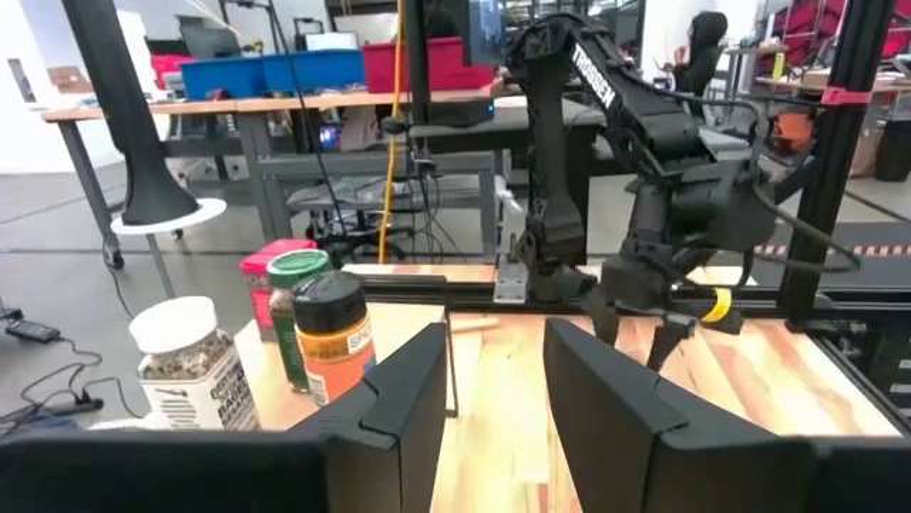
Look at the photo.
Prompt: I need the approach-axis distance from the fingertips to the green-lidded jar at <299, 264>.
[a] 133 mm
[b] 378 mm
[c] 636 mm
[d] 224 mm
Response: d

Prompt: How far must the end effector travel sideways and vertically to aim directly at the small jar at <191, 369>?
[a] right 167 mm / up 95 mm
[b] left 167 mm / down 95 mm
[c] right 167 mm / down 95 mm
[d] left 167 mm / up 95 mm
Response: b

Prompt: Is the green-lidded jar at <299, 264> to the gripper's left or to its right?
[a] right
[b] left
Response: b

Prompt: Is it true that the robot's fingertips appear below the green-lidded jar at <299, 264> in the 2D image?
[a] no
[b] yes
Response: b

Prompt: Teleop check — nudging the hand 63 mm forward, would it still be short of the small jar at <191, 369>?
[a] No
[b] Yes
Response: b

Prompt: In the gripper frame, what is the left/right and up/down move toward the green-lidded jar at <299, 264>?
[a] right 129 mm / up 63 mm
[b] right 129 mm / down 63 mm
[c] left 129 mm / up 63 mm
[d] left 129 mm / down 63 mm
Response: d

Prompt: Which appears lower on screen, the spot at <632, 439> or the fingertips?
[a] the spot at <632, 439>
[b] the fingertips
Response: a

